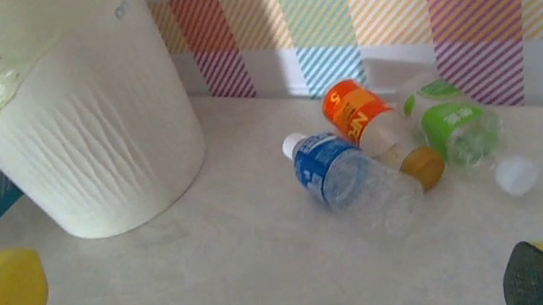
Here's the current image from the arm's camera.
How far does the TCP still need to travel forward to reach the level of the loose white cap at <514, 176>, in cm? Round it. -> 25 centimetres more.
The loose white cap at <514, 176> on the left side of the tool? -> no
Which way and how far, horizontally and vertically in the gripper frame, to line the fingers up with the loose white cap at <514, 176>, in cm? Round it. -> It's 21 centimetres right and 16 centimetres down.
